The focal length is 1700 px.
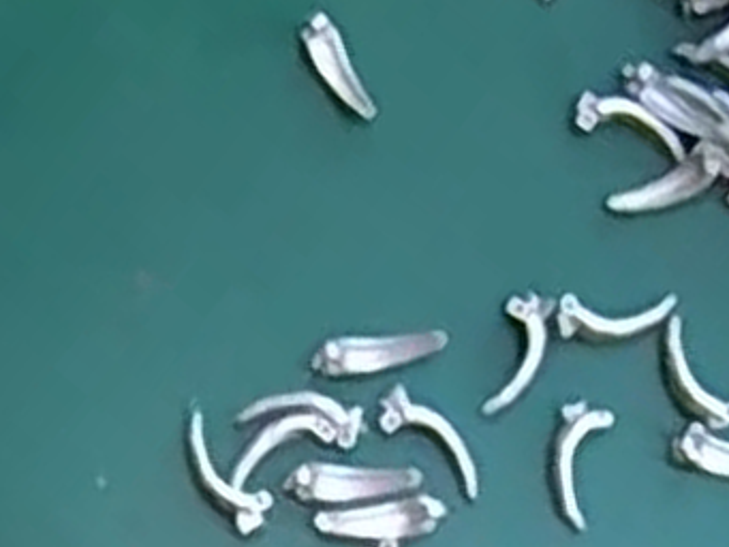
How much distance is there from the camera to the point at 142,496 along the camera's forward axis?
0.887 feet

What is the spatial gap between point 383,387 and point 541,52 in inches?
2.64

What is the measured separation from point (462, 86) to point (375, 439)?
64mm

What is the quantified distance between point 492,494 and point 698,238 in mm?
57

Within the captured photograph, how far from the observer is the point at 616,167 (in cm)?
29.2

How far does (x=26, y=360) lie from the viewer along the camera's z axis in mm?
274

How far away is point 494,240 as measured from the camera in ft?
0.94

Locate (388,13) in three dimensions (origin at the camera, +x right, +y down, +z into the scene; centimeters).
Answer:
(0.4, -4.5, 29.5)

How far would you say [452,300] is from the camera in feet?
0.92

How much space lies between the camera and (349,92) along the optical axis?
289 mm

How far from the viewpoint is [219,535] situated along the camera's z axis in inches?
10.58

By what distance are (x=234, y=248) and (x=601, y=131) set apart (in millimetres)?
66

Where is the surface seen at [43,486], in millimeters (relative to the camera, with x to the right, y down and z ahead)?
(-51, 34, 271)

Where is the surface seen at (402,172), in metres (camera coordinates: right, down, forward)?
(0.006, -0.017, 0.288)

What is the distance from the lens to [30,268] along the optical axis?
27.9 cm

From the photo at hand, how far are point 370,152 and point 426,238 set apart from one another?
18 millimetres

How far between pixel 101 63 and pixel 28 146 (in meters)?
0.02

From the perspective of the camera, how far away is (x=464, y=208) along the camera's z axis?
28.7cm
